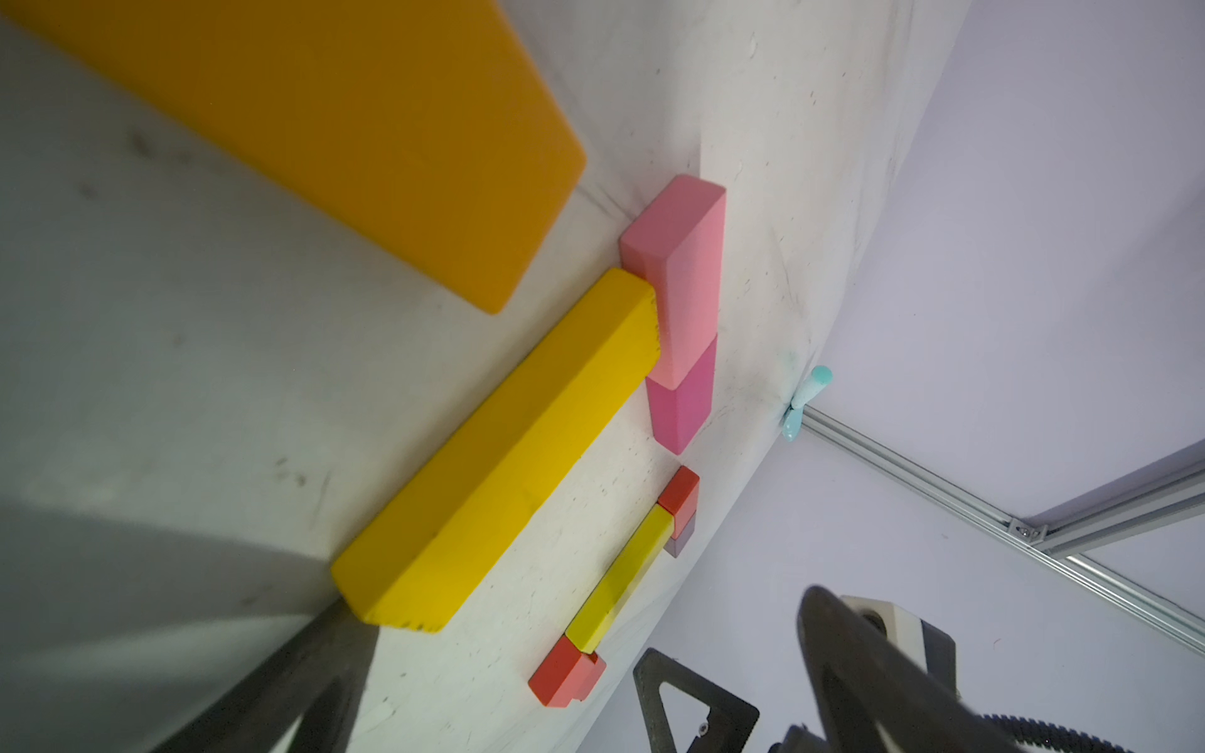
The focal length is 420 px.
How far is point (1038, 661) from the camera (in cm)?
61.3
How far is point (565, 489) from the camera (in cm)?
15.5
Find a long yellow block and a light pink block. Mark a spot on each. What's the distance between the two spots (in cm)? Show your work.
Long yellow block: pixel (424, 553), depth ≈ 8.4 cm
Light pink block: pixel (671, 246), depth ≈ 10.4 cm
Offset in the image plane ≈ 8.2 cm
Depth offset = 10.4 - 8.4 = 2.0 cm
Total distance = sqrt(offset in the image plane^2 + depth offset^2) = sqrt(8.2^2 + 2.0^2) = 8.4 cm
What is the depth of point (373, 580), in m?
0.082
